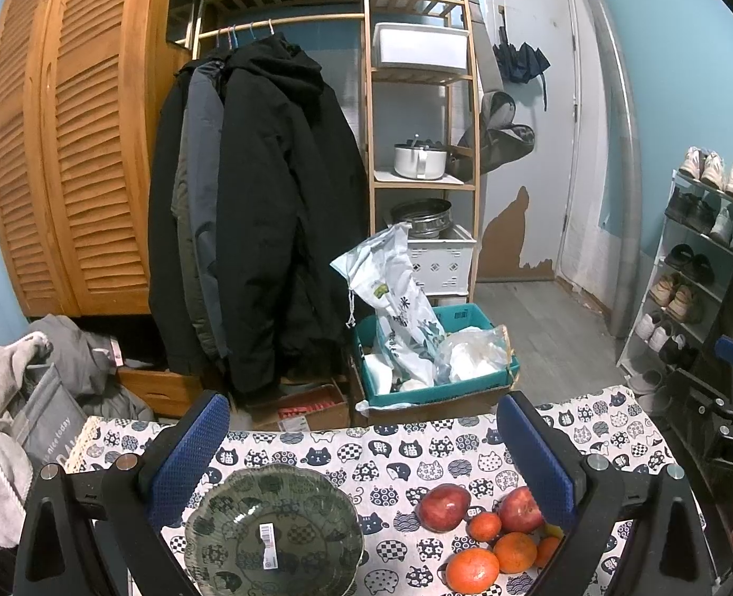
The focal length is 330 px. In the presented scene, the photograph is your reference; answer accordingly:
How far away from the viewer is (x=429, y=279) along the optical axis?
0.875 m

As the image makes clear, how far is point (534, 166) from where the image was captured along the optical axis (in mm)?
1518

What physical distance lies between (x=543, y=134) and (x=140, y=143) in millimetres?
1814

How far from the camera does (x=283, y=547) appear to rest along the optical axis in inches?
13.19

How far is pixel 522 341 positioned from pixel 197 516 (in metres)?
1.379

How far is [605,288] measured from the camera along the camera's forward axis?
1.489m

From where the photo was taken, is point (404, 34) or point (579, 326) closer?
point (404, 34)

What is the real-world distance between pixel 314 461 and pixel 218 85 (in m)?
0.736

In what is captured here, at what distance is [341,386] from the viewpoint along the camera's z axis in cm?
91.8

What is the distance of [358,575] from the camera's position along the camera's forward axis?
0.947ft

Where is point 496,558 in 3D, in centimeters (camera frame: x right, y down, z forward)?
(16.2, 31.9, 27.8)

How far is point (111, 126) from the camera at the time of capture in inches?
18.78

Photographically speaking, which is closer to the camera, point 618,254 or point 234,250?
point 234,250

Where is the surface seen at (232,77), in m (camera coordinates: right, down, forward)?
(-0.262, -0.436, 0.492)

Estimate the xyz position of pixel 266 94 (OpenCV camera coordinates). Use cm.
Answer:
(-19.3, -39.8, 52.4)

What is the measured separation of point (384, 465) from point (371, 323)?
0.417 meters

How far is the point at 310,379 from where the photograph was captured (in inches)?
37.68

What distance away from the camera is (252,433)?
49.2 centimetres

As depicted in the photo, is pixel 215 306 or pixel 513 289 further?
pixel 513 289

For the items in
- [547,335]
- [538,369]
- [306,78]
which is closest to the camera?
[306,78]

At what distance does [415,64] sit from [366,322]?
2.150 feet

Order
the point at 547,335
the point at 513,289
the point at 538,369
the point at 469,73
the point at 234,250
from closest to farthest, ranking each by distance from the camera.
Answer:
the point at 234,250 < the point at 469,73 < the point at 538,369 < the point at 547,335 < the point at 513,289

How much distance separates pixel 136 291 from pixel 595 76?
2256 millimetres
